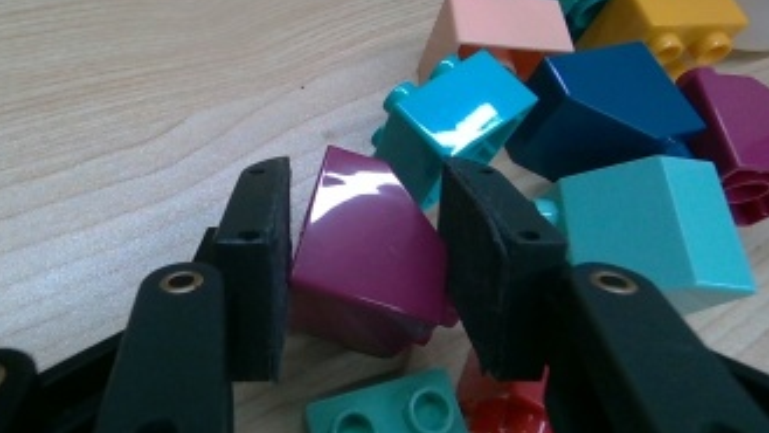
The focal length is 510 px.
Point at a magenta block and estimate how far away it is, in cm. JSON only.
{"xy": [368, 275], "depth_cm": 8.6}
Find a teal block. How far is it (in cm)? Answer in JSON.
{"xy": [396, 415], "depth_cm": 10.2}
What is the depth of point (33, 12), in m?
0.158
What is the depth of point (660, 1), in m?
0.143
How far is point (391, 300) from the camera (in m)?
0.085
